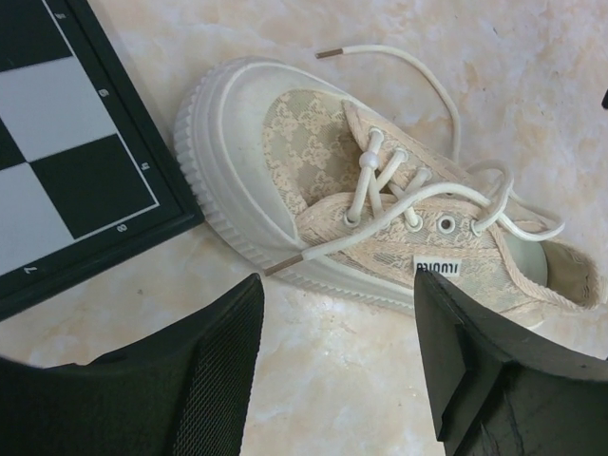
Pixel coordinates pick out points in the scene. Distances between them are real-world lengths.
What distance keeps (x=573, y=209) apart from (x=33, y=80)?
393 millimetres

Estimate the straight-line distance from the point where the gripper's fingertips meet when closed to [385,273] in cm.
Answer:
5.7

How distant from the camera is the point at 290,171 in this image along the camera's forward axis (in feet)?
0.618

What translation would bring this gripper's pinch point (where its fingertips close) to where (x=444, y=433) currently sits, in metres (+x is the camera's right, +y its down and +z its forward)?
(0.021, 0.034, -0.046)

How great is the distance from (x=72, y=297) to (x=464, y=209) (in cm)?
18.5

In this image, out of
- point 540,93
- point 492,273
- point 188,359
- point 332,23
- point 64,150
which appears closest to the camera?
point 188,359

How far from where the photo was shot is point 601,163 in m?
0.374

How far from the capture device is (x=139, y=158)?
7.46 inches

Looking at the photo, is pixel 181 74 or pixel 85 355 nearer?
pixel 85 355

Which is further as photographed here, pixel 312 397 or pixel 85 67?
pixel 312 397

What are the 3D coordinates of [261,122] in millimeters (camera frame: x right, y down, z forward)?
(-18, -47, 183)

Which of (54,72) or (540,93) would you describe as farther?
(540,93)

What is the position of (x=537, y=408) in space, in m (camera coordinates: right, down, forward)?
(0.032, 0.025, 0.054)

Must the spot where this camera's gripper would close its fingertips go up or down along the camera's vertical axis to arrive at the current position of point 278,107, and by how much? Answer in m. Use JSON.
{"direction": "up", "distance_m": 0.074}

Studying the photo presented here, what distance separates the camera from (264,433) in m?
0.216

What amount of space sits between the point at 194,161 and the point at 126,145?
0.098 ft

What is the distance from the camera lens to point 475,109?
1.018 ft

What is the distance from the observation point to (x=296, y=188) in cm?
18.9

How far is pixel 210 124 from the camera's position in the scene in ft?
0.587

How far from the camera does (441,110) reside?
0.295 metres

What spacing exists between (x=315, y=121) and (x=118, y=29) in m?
0.109

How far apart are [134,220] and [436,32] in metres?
0.256

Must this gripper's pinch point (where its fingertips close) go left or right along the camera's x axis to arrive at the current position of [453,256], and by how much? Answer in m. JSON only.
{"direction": "right", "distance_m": 0.059}

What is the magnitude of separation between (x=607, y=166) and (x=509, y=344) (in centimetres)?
40.3

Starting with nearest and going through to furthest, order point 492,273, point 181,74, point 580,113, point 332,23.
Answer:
point 492,273 < point 181,74 < point 332,23 < point 580,113

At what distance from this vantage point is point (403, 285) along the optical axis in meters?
0.205

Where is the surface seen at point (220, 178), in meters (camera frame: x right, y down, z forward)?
(-0.036, -0.022, 0.184)
